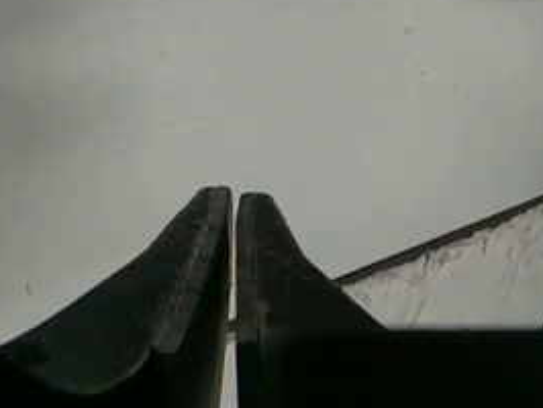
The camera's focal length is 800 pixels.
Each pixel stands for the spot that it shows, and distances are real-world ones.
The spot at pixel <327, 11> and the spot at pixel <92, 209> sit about 9.3 cm from each other.
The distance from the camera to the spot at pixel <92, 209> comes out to 22.0 cm.
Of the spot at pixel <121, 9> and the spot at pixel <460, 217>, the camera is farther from the spot at pixel <460, 217>.
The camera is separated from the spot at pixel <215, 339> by 8.8 cm.
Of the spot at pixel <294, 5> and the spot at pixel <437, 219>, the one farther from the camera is the spot at pixel <437, 219>.
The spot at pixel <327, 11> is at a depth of 24.3 cm.
